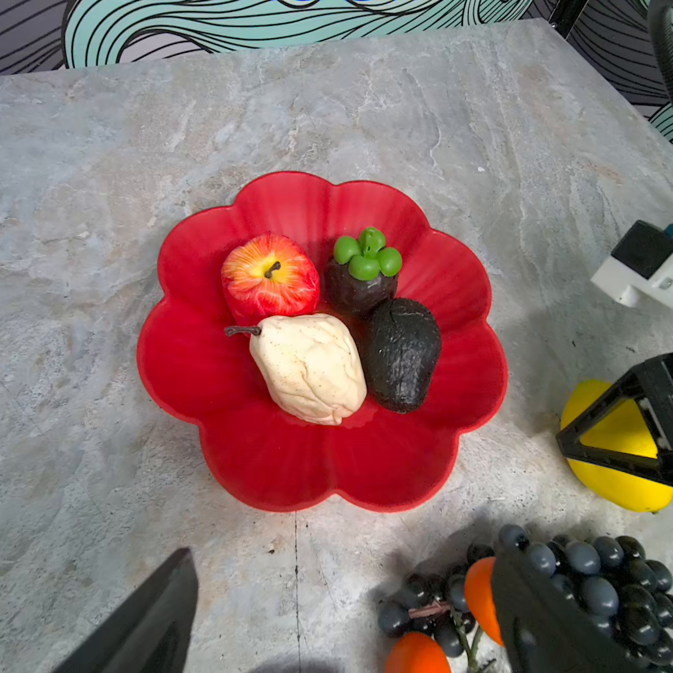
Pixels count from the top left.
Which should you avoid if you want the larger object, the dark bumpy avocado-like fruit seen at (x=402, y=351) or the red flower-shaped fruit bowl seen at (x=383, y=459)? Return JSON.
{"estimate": "the dark bumpy avocado-like fruit"}
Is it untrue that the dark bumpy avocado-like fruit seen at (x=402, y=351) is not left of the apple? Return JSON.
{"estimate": "no"}
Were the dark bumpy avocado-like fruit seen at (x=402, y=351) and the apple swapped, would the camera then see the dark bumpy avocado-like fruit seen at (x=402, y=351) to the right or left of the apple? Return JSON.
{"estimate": "left"}
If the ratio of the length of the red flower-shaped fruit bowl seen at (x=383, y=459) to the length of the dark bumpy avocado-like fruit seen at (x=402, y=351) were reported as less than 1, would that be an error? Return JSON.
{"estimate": "yes"}
